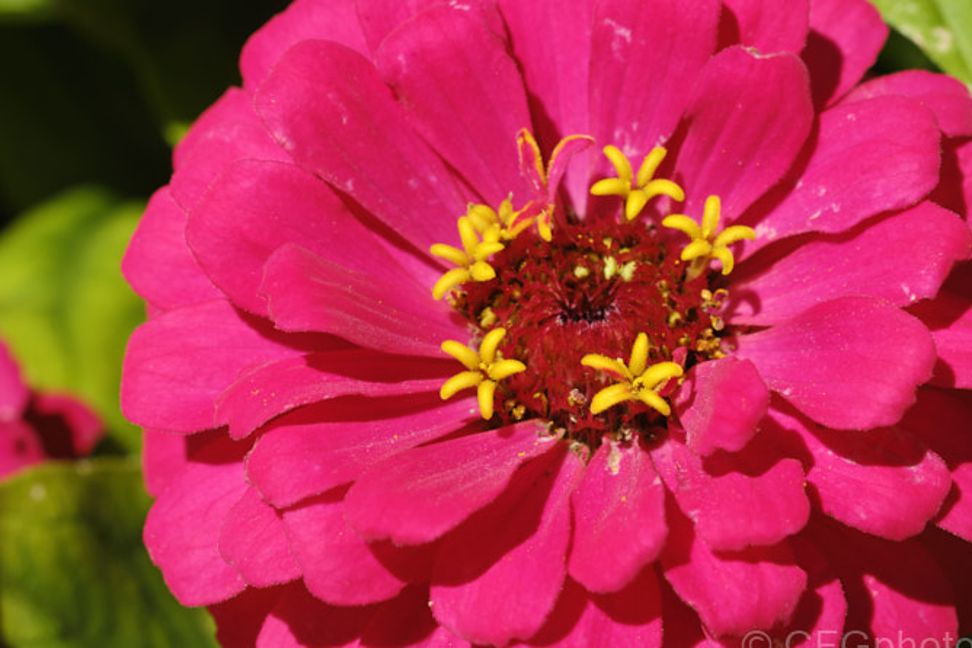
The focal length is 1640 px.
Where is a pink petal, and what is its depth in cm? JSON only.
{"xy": [283, 222], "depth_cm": 12.6}
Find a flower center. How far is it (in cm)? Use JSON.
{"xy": [587, 307], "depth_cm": 13.7}
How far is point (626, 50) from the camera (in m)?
0.13
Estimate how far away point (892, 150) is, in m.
0.12
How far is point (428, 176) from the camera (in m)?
0.14
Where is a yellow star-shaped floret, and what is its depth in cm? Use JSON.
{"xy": [633, 379], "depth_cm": 12.8}
